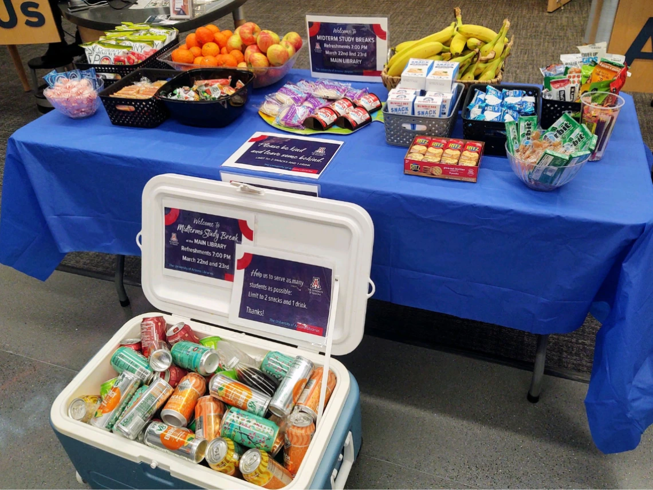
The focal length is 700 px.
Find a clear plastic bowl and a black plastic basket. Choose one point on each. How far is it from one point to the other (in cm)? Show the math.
Clear plastic bowl: at (260, 73), depth ≈ 233.4 cm
Black plastic basket: at (128, 68), depth ≈ 238.1 cm
Difference in the image plane ≈ 45.7 cm
Depth difference = 238.1 - 233.4 = 4.7 cm
Distance = √(difference in the image plane² + depth difference²) = √(45.7² + 4.7²) = 45.9 cm
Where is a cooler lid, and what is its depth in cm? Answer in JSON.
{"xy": [250, 230], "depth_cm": 193.5}
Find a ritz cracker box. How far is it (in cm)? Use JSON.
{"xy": [444, 158], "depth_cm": 187.6}
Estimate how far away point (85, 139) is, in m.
2.147
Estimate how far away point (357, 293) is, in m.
1.848
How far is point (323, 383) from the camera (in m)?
1.763
